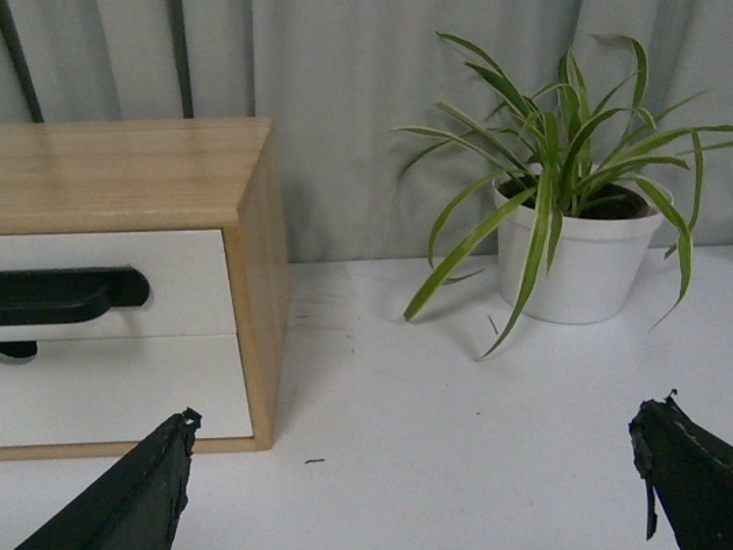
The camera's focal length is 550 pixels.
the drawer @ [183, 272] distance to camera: 34.2 cm
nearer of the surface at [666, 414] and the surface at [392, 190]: The surface at [666, 414]
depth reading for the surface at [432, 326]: 58.6 cm
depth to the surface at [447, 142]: 62.3 cm
